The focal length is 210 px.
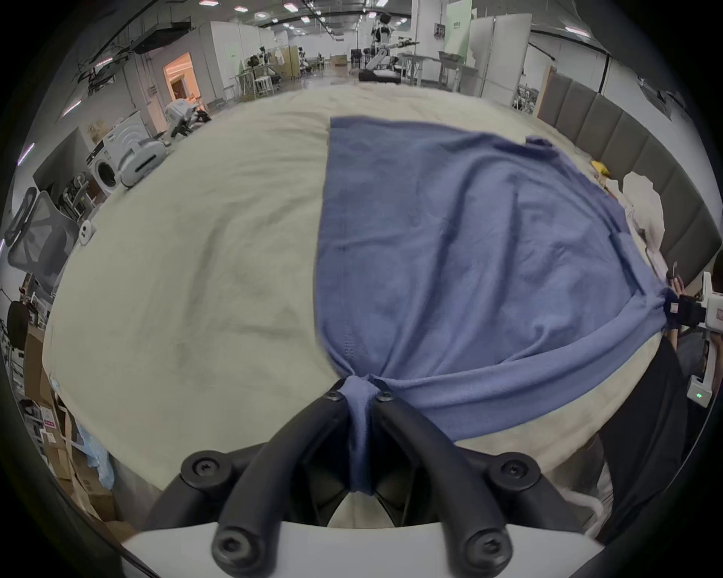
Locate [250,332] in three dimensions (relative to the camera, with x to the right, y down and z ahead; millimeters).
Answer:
(-76, 29, 131)

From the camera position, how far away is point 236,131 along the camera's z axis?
349 millimetres

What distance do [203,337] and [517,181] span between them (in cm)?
39.5

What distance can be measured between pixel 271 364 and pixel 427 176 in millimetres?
237

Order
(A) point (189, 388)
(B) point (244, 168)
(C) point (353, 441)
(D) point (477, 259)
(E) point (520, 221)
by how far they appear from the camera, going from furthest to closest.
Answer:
(B) point (244, 168) > (E) point (520, 221) > (D) point (477, 259) > (A) point (189, 388) > (C) point (353, 441)

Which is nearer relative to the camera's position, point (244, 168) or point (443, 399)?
point (443, 399)

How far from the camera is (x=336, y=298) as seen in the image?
5.61 inches

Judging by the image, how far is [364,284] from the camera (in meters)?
0.15

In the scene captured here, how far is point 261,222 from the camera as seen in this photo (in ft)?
0.59

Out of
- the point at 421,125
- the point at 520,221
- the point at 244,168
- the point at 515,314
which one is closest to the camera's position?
the point at 515,314

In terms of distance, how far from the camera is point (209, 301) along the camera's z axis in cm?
14.0

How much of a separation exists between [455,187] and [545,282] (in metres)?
0.13

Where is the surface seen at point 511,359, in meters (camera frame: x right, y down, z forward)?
(0.103, 0.049, 0.119)

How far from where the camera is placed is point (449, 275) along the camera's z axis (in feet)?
0.50

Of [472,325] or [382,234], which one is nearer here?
[472,325]

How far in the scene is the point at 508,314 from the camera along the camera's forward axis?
13.6 cm

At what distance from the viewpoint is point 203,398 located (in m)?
0.11

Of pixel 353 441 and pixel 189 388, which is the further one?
pixel 189 388

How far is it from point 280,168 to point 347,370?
247 millimetres

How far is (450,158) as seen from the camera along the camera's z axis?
0.784 feet

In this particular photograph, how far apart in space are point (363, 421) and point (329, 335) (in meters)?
0.06

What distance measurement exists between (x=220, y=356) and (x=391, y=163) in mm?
260

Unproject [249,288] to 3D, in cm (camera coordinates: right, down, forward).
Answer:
(-8.5, -0.1, 14.6)
